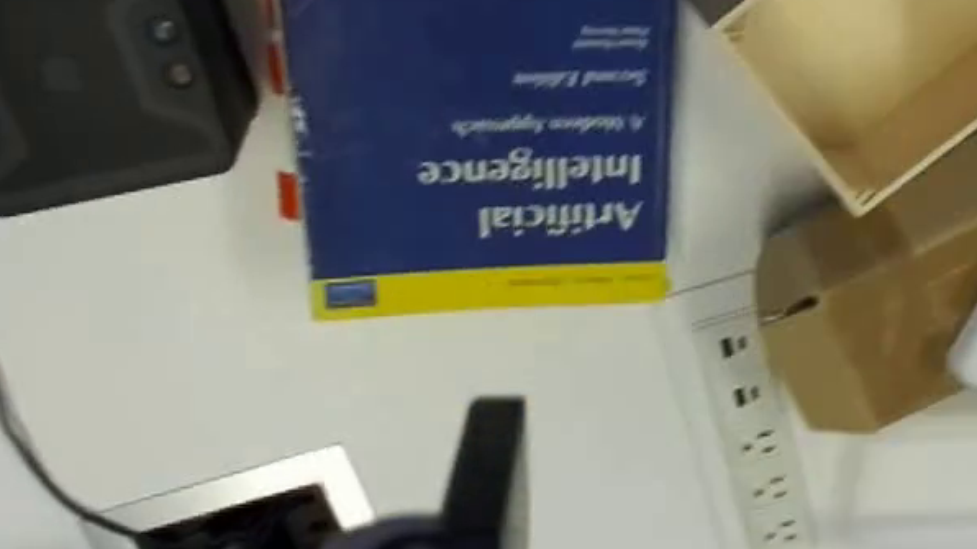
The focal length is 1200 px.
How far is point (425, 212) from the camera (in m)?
0.603
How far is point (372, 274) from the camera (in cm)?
61.3
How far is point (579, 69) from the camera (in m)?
0.580
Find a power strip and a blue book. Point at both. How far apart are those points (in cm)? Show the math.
Power strip: pixel (759, 436), depth ~ 75.9 cm
Blue book: pixel (482, 68), depth ~ 57.1 cm
Offset in the image plane ~ 24.8 cm
Depth offset = 75.9 - 57.1 = 18.8 cm
Distance = sqrt(offset in the image plane**2 + depth offset**2) = sqrt(24.8**2 + 18.8**2) = 31.1 cm
